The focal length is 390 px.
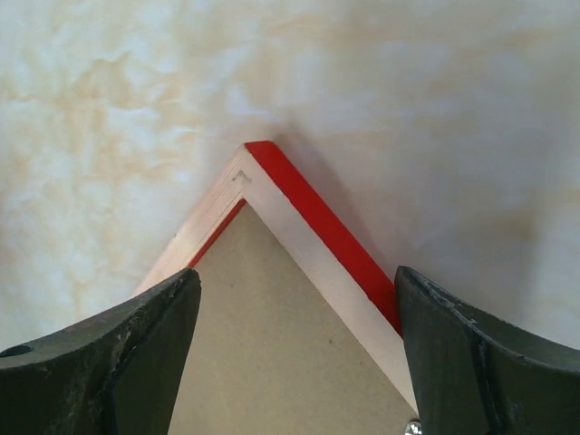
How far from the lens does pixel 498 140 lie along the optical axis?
0.402ft

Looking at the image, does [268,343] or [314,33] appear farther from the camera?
[268,343]

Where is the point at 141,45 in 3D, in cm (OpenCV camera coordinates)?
(-7.5, -8.8, 20.2)

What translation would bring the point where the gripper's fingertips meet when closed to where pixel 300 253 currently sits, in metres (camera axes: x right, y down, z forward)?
(0.002, -0.007, 0.005)

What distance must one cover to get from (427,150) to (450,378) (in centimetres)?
7.7

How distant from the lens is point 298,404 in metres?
0.18

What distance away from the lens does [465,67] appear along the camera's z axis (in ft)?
0.41

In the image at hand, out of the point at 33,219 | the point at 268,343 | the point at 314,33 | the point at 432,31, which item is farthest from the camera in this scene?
the point at 33,219

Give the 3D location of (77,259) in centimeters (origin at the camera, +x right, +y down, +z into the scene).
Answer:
(-15.3, 3.0, 28.7)

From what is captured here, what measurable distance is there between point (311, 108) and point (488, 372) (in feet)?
0.38

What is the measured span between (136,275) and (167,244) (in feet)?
0.14

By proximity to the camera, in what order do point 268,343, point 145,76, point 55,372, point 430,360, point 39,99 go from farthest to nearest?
point 39,99, point 145,76, point 268,343, point 430,360, point 55,372

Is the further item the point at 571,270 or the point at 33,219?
the point at 33,219

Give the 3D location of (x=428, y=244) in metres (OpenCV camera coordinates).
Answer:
(0.051, 0.010, 0.143)

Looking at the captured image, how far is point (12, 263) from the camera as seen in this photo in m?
0.35

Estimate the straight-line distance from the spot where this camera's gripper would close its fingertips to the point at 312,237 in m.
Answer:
0.01

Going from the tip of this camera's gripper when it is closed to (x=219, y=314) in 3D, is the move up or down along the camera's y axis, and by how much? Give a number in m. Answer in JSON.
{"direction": "down", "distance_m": 0.028}

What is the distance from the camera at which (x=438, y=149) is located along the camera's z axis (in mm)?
134

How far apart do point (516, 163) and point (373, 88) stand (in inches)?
2.17

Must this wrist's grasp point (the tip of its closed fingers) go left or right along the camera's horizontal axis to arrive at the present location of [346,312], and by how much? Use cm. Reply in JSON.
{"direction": "right", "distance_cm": 1.9}

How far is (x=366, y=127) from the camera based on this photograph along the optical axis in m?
0.15

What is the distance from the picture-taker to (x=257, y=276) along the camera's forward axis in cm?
18.1

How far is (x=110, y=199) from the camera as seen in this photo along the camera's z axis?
0.25 m

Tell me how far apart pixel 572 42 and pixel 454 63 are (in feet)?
0.11

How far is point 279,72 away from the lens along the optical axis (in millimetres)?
162

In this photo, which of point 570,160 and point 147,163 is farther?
point 147,163
